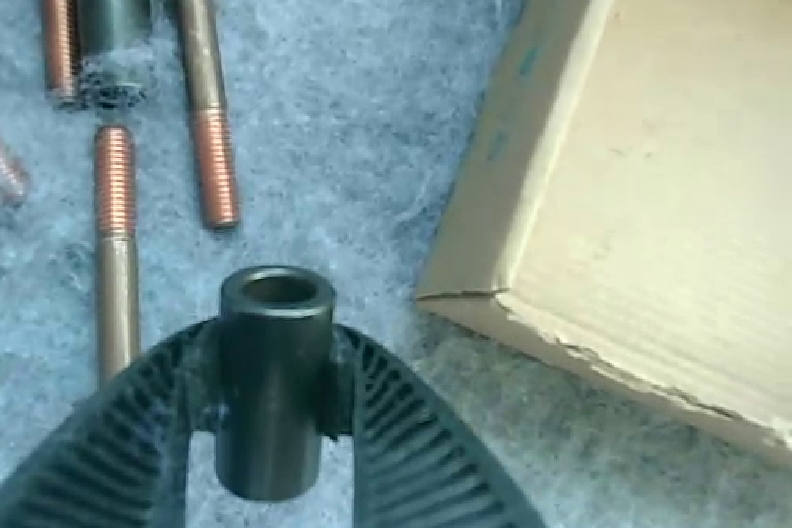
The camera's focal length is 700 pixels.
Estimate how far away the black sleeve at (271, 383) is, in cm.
12.1
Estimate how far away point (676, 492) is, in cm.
18.7
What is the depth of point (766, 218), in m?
0.205
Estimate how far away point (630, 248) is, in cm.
19.6
